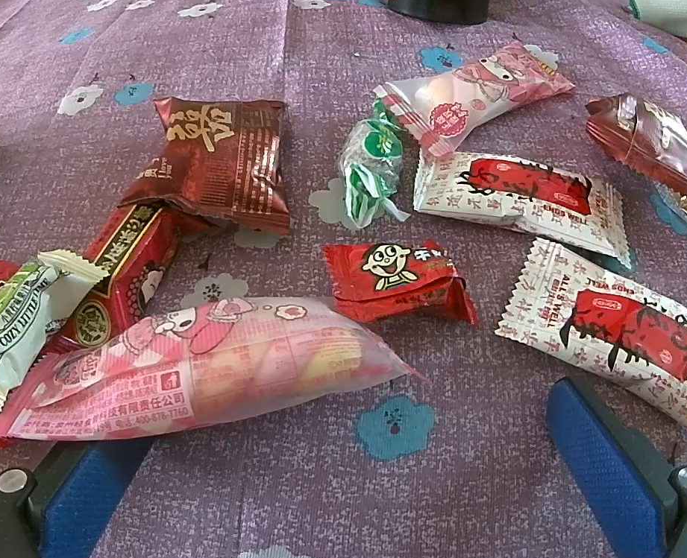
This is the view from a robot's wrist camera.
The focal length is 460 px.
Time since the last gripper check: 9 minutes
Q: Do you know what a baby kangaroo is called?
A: A joey
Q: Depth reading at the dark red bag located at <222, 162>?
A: 13.5 cm
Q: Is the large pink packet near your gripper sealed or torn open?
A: The large pink packet looks sealed.
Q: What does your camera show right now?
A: An assortment of wrapped sweets and snacks is scattered on a purple floral cloth, with two blue gripper fingers at the bottom of the view.
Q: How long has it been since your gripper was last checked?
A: It has been 9 minutes since the last gripper check.
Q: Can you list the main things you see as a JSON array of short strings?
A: ["large pink packet", "smaller pink packet", "red packet with a cartoon face", "two white and red packets", "green and clear wrapped sweet", "brown-red packets", "red and black packet", "white and green packet", "purple floral cloth", "blue gripper fingers"]
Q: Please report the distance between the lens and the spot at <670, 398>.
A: 9.9 cm
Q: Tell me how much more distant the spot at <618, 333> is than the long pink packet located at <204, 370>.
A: 2.3 cm
